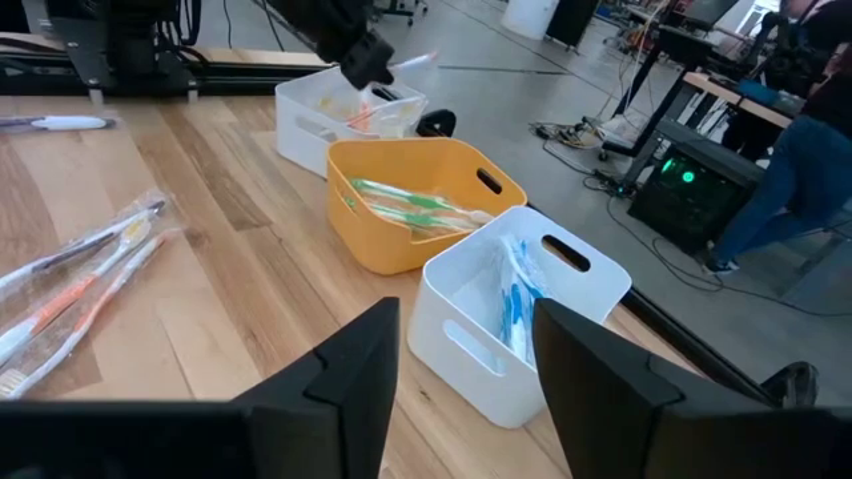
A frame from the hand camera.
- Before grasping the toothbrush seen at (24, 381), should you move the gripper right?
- no
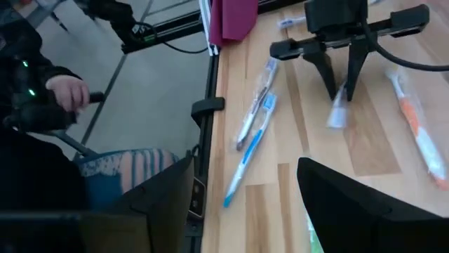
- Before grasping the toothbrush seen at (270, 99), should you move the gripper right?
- yes
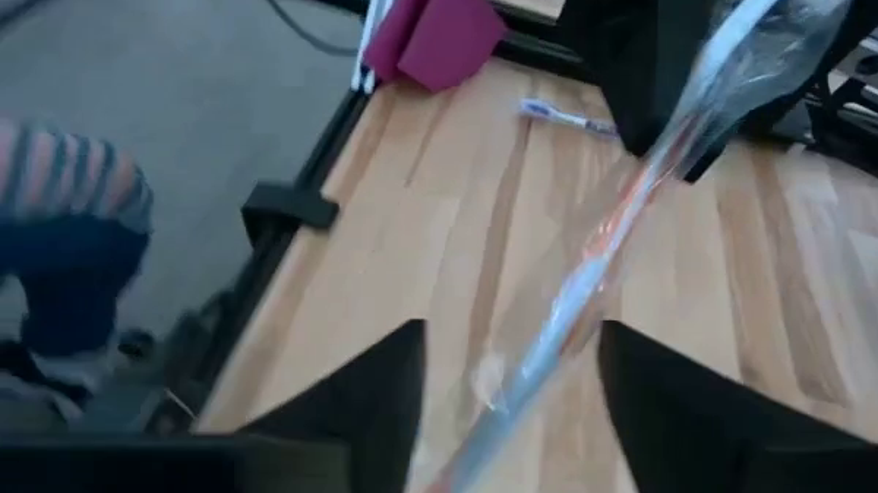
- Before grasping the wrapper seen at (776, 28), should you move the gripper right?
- yes
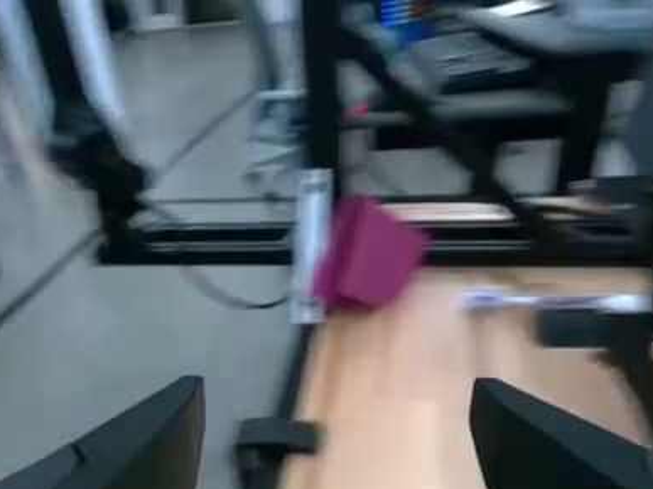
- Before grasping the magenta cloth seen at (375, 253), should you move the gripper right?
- yes
